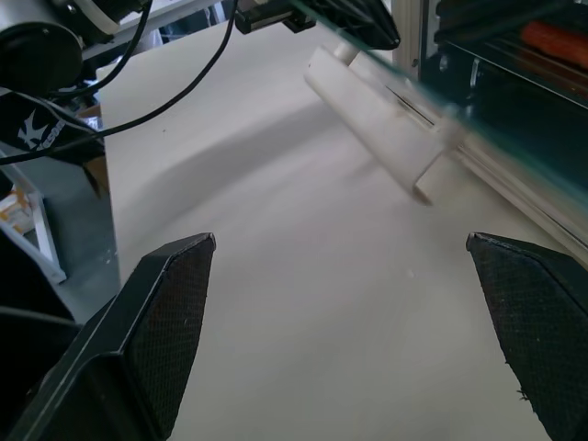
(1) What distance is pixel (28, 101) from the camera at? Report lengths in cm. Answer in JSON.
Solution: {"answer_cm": 29.2}
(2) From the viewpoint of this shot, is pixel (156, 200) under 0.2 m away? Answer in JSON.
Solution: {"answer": false}
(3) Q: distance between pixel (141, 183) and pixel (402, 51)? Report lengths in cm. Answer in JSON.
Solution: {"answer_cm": 30.1}
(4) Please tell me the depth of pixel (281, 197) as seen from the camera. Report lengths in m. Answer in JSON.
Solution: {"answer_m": 0.337}
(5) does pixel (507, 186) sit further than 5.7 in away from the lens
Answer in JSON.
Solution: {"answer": true}
